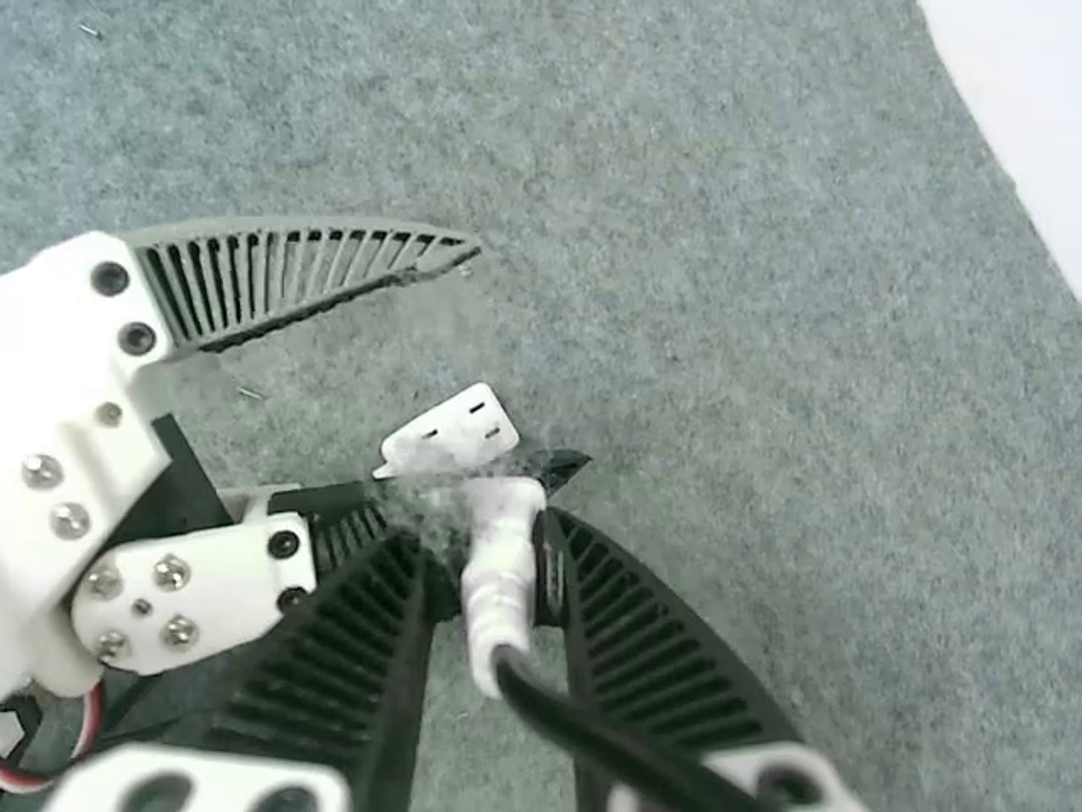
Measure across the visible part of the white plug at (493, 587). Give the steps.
Physical size ~ 1.1 cm
Edge pixels: (462, 587), (535, 587)
Apparent size = 535 - 462 = 73 px
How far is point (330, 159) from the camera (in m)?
0.325
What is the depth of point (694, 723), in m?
0.087
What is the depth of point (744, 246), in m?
0.351
